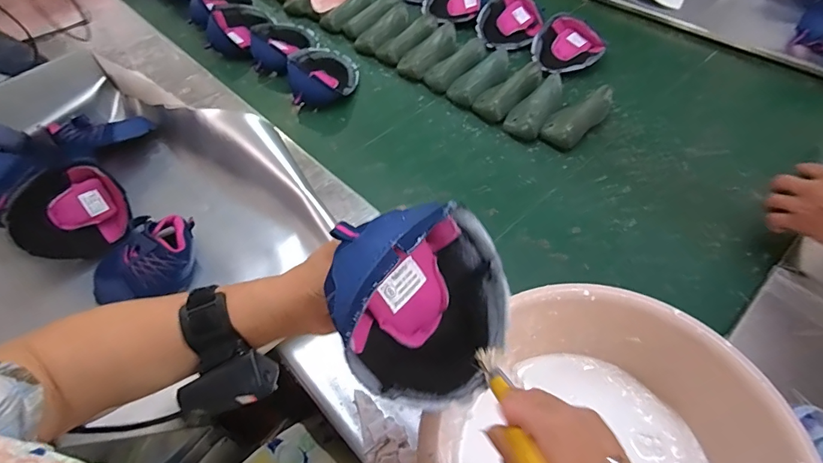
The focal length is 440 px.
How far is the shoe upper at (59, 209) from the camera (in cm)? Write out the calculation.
Opposite edges: (3, 216), (132, 216)
Real size ≈ 18.5 cm
Size in pixels = 132 - 3 = 129 px
Distance from the camera = focal length · real size / size in pixels = 440 · 18.5 / 129 = 63.1 cm
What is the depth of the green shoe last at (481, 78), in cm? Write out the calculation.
Opposite edges: (450, 100), (508, 53)
Real size ≈ 14.7 cm
Size in pixels = √((508 - 450)² + (100 - 53)²) = 75 px
Distance from the camera = focal length · real size / size in pixels = 440 · 14.7 / 75 = 86.2 cm
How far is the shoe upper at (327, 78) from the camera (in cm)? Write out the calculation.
Opposite edges: (286, 77), (359, 77)
Real size ≈ 15.2 cm
Size in pixels = 359 - 286 = 73 px
Distance from the camera = focal length · real size / size in pixels = 440 · 15.2 / 73 = 91.6 cm
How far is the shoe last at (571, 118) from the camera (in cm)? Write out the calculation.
Opposite edges: (547, 143), (610, 86)
Real size ≈ 15.2 cm
Size in pixels = √((610 - 547)² + (143 - 86)²) = 85 px
Distance from the camera = focal length · real size / size in pixels = 440 · 15.2 / 85 = 78.7 cm
